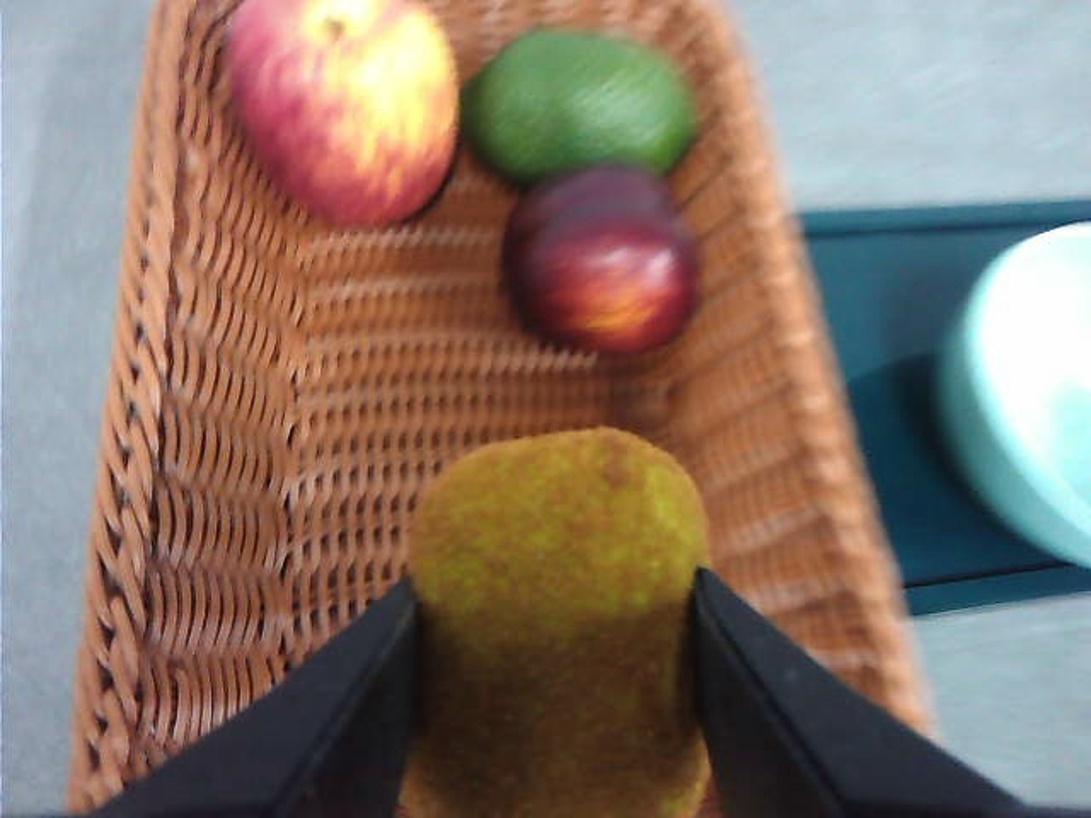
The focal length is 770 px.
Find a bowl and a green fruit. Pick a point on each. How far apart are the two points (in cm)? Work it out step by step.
Bowl: at (1001, 452), depth ≈ 24.2 cm
Green fruit: at (566, 101), depth ≈ 26.1 cm
Offset across the image ≈ 17.9 cm
Depth offset = 26.1 - 24.2 = 1.9 cm
Distance = sqrt(offset across the image^2 + depth offset^2) = sqrt(17.9^2 + 1.9^2) = 18.0 cm
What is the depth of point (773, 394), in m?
0.24
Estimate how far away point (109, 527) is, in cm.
18.9
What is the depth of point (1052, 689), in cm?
26.5
